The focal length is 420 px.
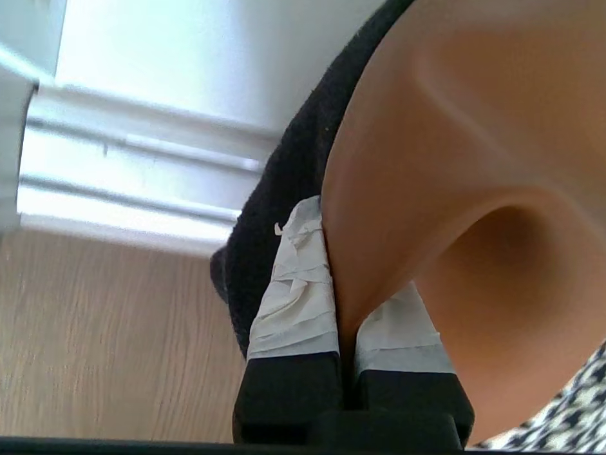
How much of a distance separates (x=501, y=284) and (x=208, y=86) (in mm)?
252

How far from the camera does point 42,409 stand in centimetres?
39.8

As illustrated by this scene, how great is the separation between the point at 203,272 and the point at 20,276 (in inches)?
6.46

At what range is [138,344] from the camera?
0.409 metres

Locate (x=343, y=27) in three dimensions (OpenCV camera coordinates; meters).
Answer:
(0.032, -0.158, 0.334)

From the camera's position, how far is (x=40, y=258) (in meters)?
0.373

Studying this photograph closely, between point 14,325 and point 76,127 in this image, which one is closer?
point 76,127

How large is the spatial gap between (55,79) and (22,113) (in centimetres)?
3.9

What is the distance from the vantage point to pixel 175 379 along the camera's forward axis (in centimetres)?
42.4

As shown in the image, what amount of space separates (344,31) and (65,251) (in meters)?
0.311

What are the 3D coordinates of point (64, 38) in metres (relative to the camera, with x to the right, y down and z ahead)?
(-0.163, -0.128, 0.280)

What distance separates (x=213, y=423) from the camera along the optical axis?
440 millimetres

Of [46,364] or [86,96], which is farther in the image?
[46,364]

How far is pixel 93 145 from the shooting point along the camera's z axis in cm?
29.4

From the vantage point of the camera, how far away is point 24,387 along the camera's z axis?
39.1cm

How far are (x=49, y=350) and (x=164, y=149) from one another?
23.9cm

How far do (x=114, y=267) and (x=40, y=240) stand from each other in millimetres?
68

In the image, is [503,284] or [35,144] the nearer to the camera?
[503,284]

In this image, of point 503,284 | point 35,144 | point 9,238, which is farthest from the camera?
point 9,238

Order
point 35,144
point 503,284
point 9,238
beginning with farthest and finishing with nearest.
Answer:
1. point 9,238
2. point 35,144
3. point 503,284

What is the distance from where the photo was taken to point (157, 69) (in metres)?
0.301

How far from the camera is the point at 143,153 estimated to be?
0.306 m

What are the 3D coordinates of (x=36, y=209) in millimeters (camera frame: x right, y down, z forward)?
(-192, -13, 296)
